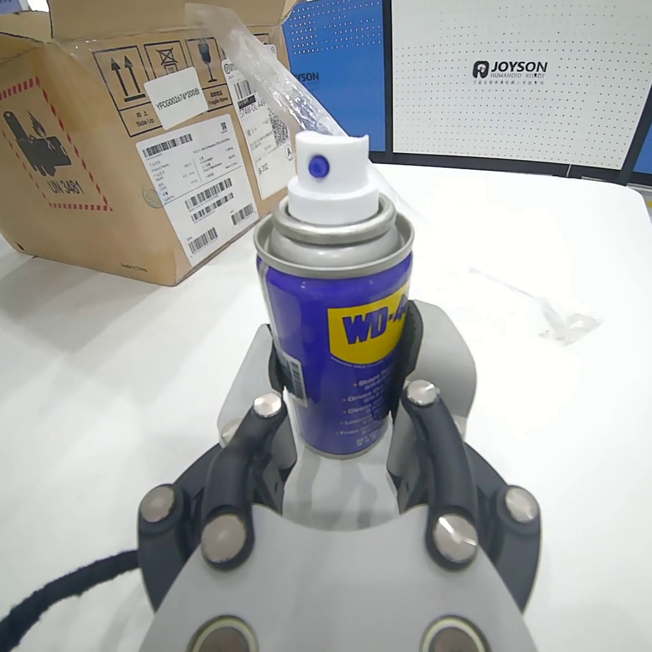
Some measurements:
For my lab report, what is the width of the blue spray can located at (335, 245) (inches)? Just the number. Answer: 1.7
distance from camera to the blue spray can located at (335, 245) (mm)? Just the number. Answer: 79
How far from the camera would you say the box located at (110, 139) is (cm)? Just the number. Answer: 18.6
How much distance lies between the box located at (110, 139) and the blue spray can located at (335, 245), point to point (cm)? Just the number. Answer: 20.7
